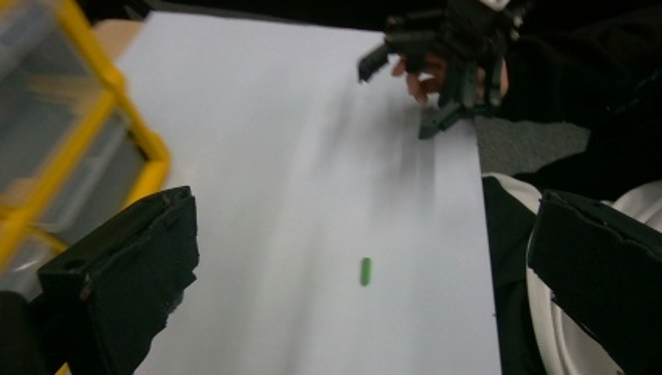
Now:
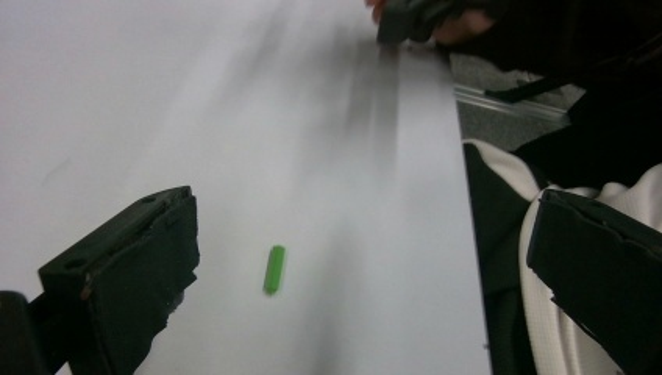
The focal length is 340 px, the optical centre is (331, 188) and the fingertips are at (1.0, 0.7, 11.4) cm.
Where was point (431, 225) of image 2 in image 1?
[459, 241]
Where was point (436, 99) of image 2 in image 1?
[462, 148]
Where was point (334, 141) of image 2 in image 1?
[392, 187]
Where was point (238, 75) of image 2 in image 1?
[327, 145]
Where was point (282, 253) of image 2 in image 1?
[369, 262]
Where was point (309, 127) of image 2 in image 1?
[376, 178]
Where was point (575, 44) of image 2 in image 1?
[563, 105]
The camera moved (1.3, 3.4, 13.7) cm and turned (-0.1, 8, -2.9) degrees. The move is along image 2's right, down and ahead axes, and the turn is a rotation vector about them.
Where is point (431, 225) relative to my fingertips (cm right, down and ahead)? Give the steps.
Same point in image 1: (459, 241)
Lens distortion: small
Corrected for the turn = (459, 241) rotated by (0.1, -8, 2.9) degrees = (405, 243)
Shift in x = 405 - 431 = -26 px
Pixels from centre = 405 - 331 = 74 px
Depth = (focal length × move right - pixels from centre × move ahead) / shift = (340 × 1.3 - 74 × 13.7) / (-26) = (442 - 1013.8) / (-26) = -571.8 / (-26) = 22.0 cm
Right of the camera = (x - centre x) × depth / focal length = (431 - 331) × 22.0 / 340 = 6.5 cm
Down from the camera = (y - centre y) × depth / focal length = (225 - 188) × 22.0 / 340 = 2.4 cm
From the fingertips = (right, down, depth) - fingertips = (6.5, 2.4, 22.0) - (1.0, 0.7, 11.4) = (5.5, 1.7, 10.6) cm
Would closing now pinch that exact spot? no
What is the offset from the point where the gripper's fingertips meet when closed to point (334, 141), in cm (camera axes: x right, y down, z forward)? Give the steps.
Same point in image 1: (392, 187)
Lens distortion: small
Corrected for the turn = (392, 187) rotated by (0.1, -8, 2.9) degrees = (344, 188)
Shift in y = 188 - 141 = 47 px
Pixels from centre = 188 - 188 = 0 px
Depth = (focal length × move down - pixels from centre × move ahead) / shift = (340 × 3.4 - 0 × 13.7) / 47 = (1156 - 0) / 47 = 1156 / 47 = 24.6 cm
Right of the camera = (x - centre x) × depth / focal length = (334 - 331) × 24.6 / 340 = 0.2 cm
Down from the camera = (y - centre y) × depth / focal length = (141 - 188) × 24.6 / 340 = -3.4 cm
From the fingertips = (right, down, depth) - fingertips = (0.2, -3.4, 24.6) - (1.0, 0.7, 11.4) = (-0.8, -4.1, 13.2) cm
Would closing now pinch that exact spot? no
